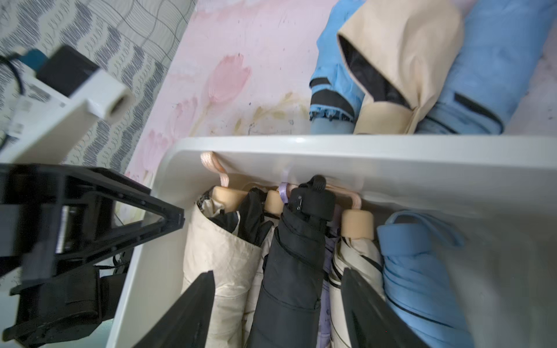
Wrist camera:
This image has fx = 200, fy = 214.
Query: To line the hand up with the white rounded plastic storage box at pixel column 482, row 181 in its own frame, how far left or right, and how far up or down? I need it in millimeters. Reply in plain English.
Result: In the end effector's frame, pointing the fingers straight at the white rounded plastic storage box at pixel column 482, row 181 calls for a shift of 97 mm to the right and 42 mm up.
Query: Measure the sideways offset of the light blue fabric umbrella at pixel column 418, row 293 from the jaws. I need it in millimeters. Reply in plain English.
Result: The sideways correction needed to align the end effector with the light blue fabric umbrella at pixel column 418, row 293 is 104 mm to the right.
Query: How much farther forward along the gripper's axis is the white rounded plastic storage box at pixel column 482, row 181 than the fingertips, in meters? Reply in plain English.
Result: To be level with the white rounded plastic storage box at pixel column 482, row 181, the gripper must still advance 0.018 m.
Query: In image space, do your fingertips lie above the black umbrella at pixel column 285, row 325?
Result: Yes.
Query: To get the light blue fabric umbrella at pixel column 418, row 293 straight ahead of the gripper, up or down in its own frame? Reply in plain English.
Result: In the gripper's frame, pointing straight at the light blue fabric umbrella at pixel column 418, row 293 requires the gripper to move down.
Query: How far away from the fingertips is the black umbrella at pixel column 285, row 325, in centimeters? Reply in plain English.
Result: The black umbrella at pixel column 285, row 325 is located 8.6 cm from the end effector's fingertips.
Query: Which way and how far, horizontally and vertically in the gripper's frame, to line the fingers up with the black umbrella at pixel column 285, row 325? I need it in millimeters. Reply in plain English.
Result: Aligning the claw with the black umbrella at pixel column 285, row 325 in the gripper frame takes 7 mm to the right and 82 mm down.
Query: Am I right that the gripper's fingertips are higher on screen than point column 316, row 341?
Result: Yes.
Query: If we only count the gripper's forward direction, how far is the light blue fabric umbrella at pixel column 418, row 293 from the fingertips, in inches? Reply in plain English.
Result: In the gripper's forward direction, the gap from the tips to the light blue fabric umbrella at pixel column 418, row 293 measures 1.1 in.
